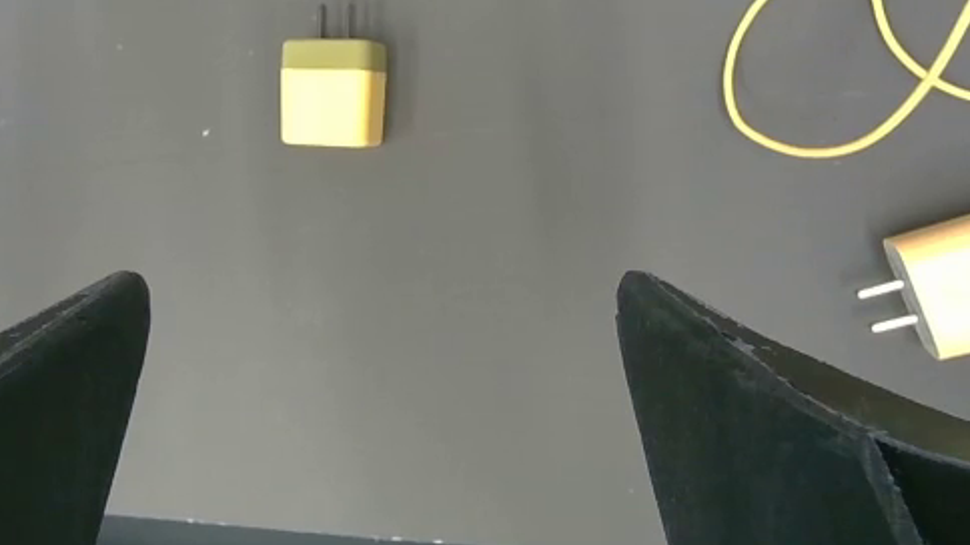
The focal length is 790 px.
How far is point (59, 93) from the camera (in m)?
0.41
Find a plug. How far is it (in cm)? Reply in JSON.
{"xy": [968, 271], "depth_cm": 25.5}
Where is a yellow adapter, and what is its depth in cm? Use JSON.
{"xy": [331, 77], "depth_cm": 32.7}
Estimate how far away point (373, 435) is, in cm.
35.7
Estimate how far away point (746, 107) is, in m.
0.30
